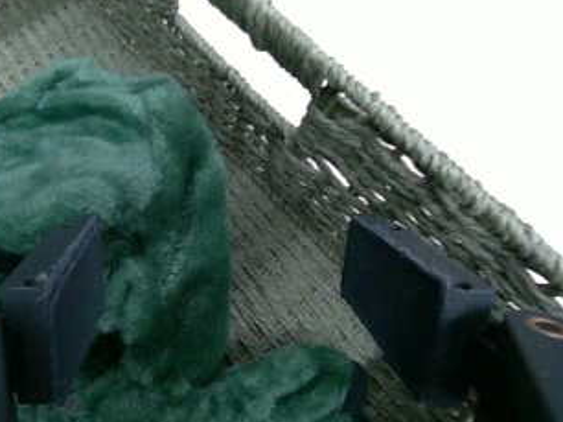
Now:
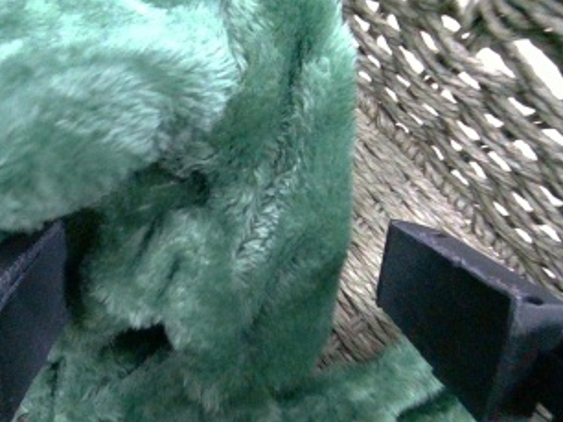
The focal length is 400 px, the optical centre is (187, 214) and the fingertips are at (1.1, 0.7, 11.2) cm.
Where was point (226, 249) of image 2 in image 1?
[156, 279]
